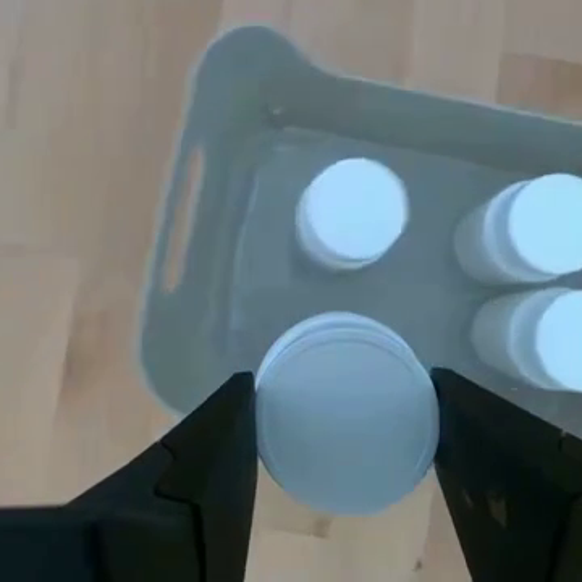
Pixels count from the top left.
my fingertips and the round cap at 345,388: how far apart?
Roughly 5 mm.

